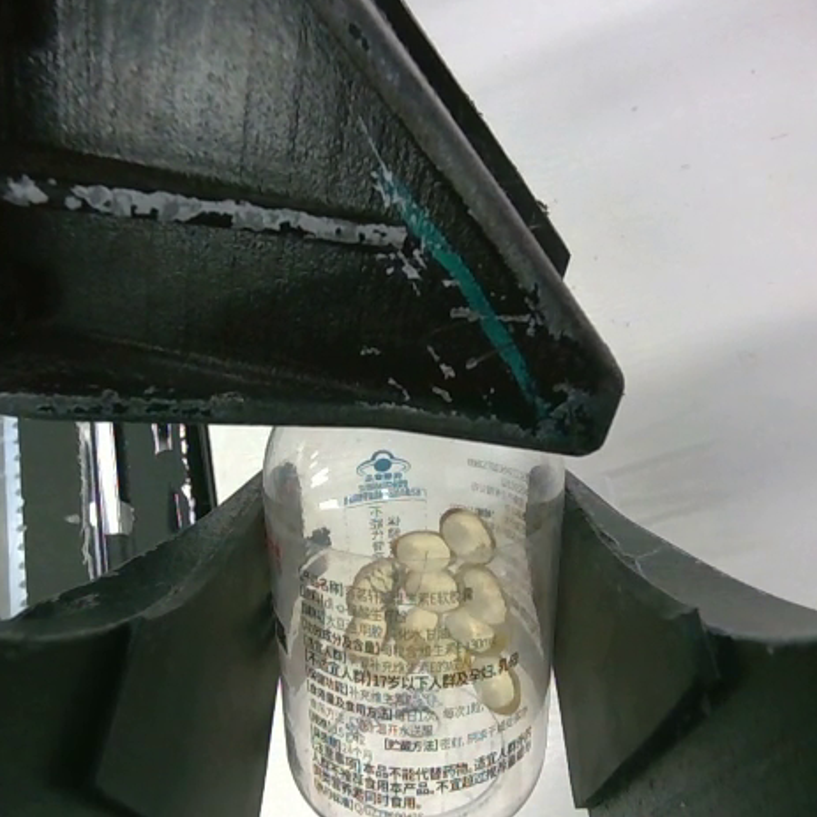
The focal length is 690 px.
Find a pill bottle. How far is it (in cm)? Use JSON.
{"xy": [413, 544], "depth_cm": 9.8}
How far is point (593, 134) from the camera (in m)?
0.35
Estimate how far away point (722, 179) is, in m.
0.33
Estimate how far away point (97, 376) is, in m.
0.07
